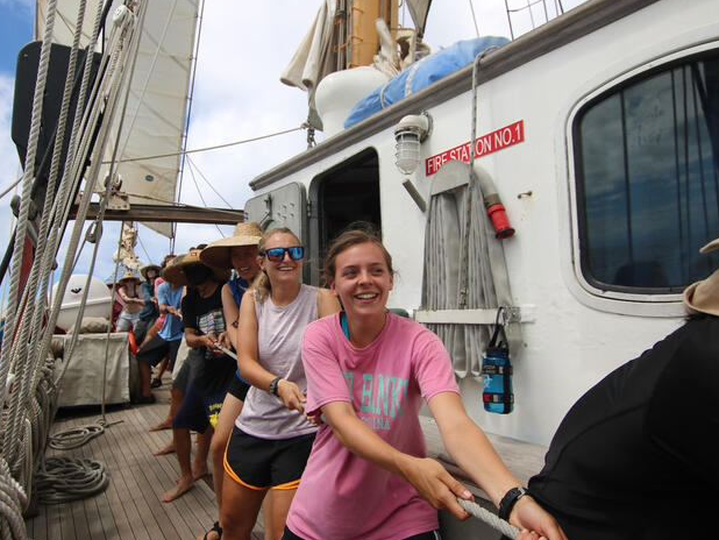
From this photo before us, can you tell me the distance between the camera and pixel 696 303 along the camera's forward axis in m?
0.79

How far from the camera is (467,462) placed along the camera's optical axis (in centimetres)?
98

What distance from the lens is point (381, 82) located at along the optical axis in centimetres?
381

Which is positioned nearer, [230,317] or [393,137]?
[230,317]

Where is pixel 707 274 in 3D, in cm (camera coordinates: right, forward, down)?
(118, 155, 1)

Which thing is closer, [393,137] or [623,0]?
[623,0]

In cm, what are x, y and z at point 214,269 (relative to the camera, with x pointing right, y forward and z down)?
(-83, 265, 0)

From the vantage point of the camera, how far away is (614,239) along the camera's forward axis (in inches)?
70.8

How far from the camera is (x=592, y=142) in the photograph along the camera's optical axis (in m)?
1.88

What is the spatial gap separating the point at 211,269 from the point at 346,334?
167 cm

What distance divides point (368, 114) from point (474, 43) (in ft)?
2.87

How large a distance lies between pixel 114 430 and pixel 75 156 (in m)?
3.22

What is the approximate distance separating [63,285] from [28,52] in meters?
1.25

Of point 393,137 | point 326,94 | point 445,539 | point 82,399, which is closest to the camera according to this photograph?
point 445,539

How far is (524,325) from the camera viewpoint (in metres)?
2.08

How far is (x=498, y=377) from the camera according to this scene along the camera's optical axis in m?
1.97

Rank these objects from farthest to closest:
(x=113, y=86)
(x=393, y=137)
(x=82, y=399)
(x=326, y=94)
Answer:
(x=82, y=399) > (x=326, y=94) > (x=393, y=137) > (x=113, y=86)

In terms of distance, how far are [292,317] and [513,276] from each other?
1049 millimetres

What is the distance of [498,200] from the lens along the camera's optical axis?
2176mm

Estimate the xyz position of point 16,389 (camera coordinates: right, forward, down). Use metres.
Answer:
(-1.24, 1.68, 0.43)

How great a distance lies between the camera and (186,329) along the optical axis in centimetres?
273

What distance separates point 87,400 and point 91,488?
248cm
